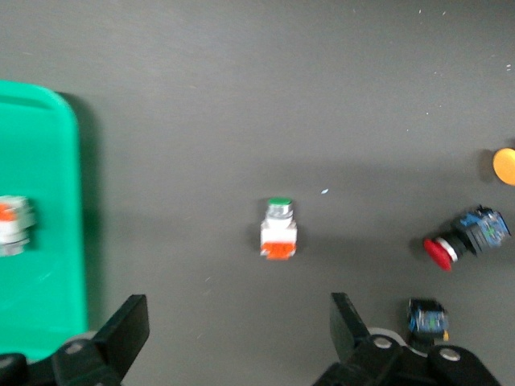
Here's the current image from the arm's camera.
How far does the arm still need to advance before the fingertips are even with the green tray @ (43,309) (centimeters)? A rough figure will do. Say it as you would aloud. twenty-two centimetres
Measure the sideways offset of the green tray from the jaws. In centimeters, please. A rough figure will do. Say it as you would aloud. twenty-seven centimetres to the left
